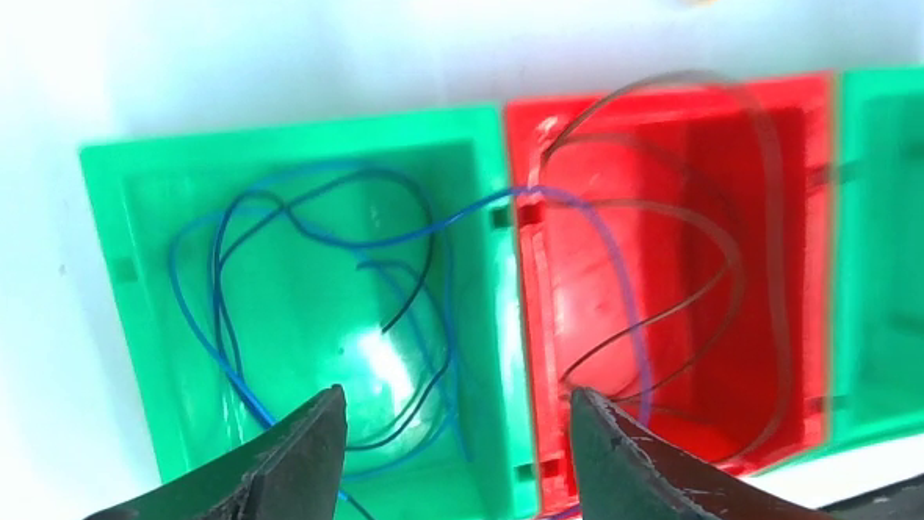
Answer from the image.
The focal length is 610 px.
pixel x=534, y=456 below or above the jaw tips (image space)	below
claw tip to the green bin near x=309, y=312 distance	0.13 metres
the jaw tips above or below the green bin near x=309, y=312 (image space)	below
